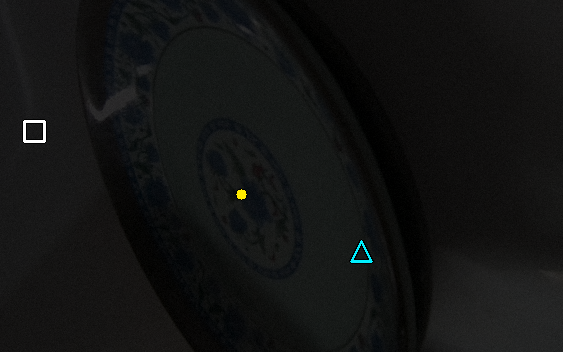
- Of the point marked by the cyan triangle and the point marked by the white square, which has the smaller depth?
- The point marked by the cyan triangle
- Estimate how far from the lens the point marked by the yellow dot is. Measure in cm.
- 14.5 cm
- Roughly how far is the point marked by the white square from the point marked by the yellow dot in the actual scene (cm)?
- 8.6 cm
